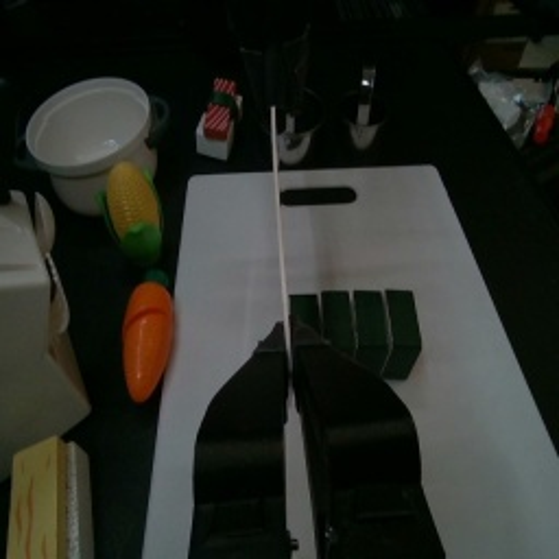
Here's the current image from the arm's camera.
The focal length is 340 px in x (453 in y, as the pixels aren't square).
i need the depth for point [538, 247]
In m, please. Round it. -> 0.34 m.
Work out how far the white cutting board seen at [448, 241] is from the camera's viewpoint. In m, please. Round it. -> 0.34 m.
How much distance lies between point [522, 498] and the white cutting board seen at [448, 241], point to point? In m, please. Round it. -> 0.18 m.
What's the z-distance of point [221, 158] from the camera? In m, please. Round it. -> 0.40 m.
